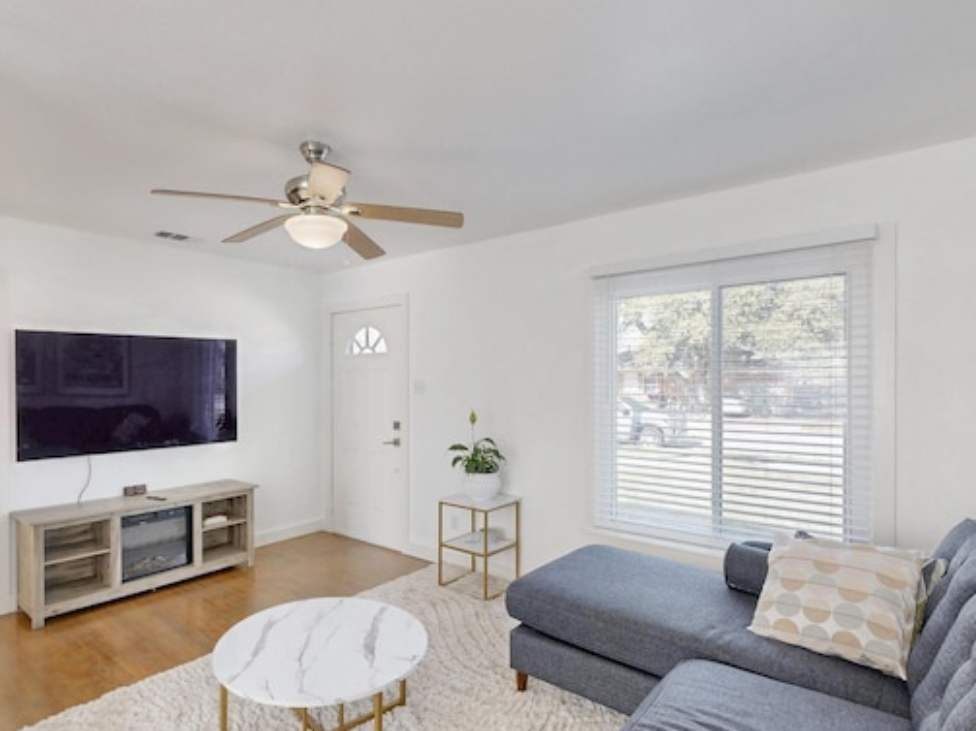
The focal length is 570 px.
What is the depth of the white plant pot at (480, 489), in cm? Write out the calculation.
Edge pixels: (463, 486), (501, 486)
True size ≈ 25.4 cm
Size in the image = 501 - 463 = 38 px
Depth = focal length · true size / size in the image = 570 · 25.4 / 38 = 381.0 cm
